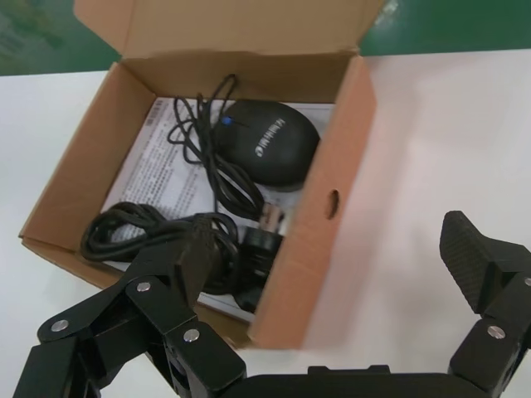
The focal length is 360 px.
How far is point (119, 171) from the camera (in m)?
0.354
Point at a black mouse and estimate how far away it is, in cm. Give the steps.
Pixel: (267, 138)
Edge pixels: (250, 177), (278, 103)
Apparent size = √((278 − 250)² + (177 − 103)²) = 79 px
Physical size ≈ 5.9 cm
Distance from the camera = focal length × physical size ÷ apparent size = 360 × 5.9 ÷ 79 = 26.9 cm
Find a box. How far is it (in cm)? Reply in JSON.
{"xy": [282, 41], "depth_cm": 25.0}
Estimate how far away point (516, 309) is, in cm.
8.7
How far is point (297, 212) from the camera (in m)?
0.197
